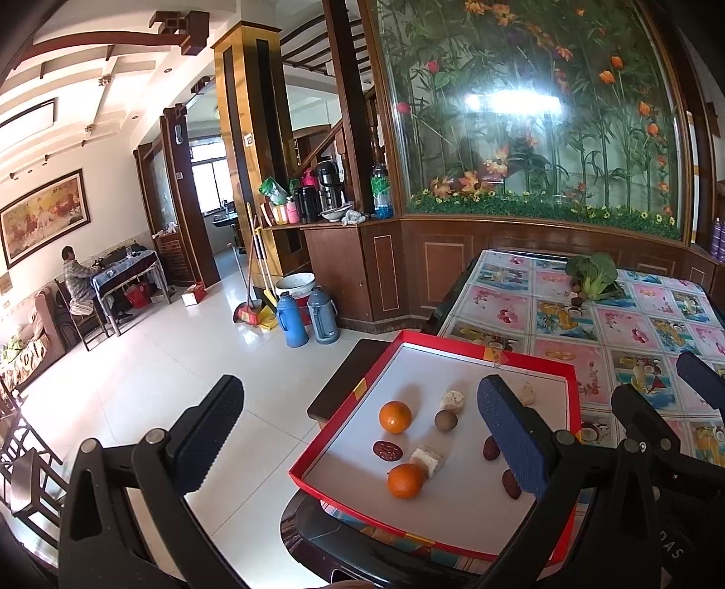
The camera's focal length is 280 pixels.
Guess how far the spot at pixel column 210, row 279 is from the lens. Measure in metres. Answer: I'd estimate 3.139 metres.
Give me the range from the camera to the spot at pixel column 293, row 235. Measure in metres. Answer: Maybe 2.037 metres.
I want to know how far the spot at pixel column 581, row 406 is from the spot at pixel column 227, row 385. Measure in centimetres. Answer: Estimated: 36.6 centimetres.
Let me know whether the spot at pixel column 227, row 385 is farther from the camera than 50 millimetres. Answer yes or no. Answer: Yes.
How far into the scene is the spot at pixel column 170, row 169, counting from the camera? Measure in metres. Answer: Depth: 2.509 metres.
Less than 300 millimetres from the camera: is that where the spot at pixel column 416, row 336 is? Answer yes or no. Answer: No.
